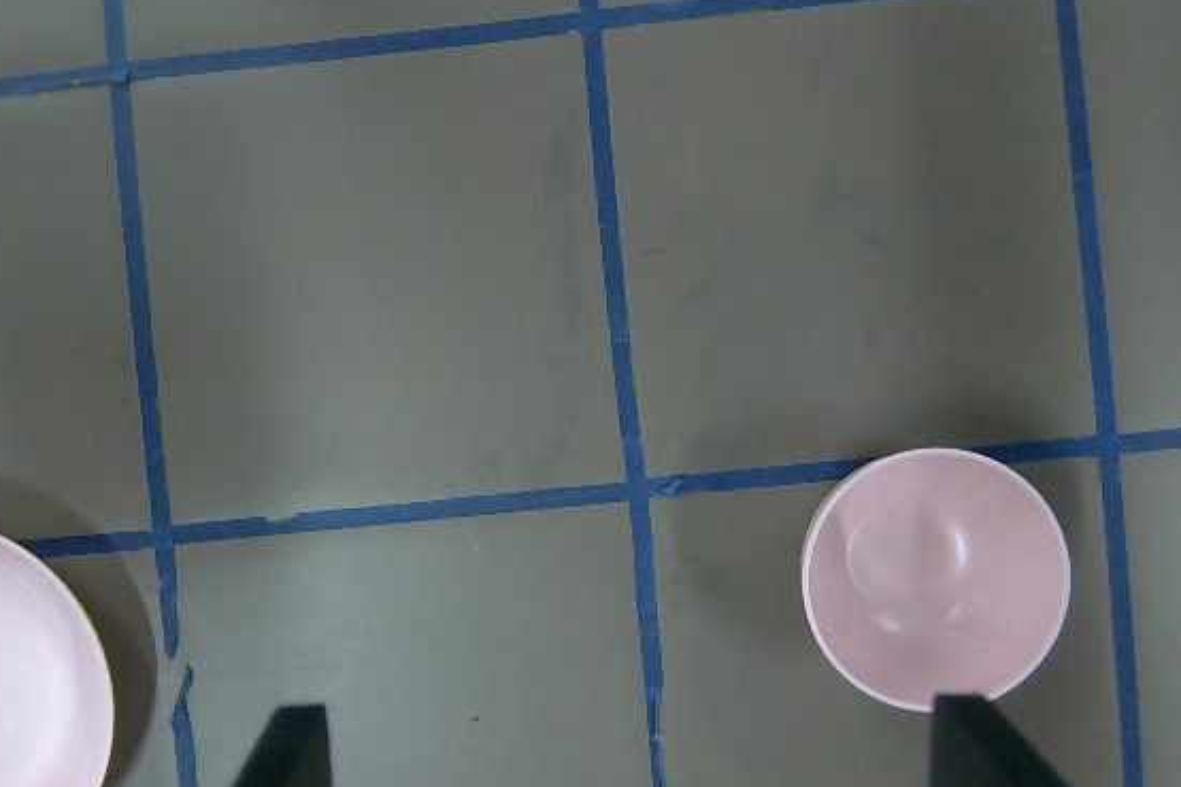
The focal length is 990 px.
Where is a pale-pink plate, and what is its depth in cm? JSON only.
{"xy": [937, 566], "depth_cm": 49.1}
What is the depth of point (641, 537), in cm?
49.6
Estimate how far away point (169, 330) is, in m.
0.502
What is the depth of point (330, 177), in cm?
49.9
